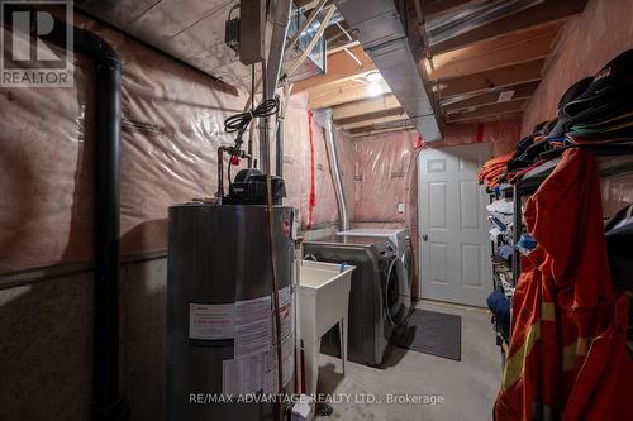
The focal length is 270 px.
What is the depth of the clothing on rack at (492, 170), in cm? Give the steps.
Endpoints: (511, 152), (485, 185)
Real size ≈ 33.8 cm
Size in pixels = √((511 − 485)² + (185 − 152)²) = 42 px
Distance = focal length × real size ÷ size in pixels = 270 × 33.8 ÷ 42 = 217.3 cm
